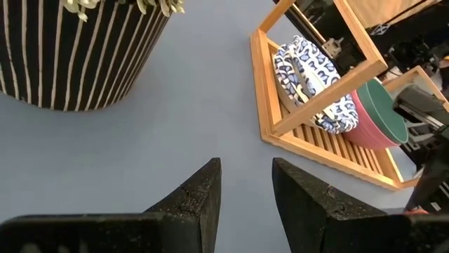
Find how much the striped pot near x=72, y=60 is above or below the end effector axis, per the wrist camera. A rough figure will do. 47 millimetres up
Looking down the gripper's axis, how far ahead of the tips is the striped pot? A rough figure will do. 55 millimetres
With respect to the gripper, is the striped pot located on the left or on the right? left
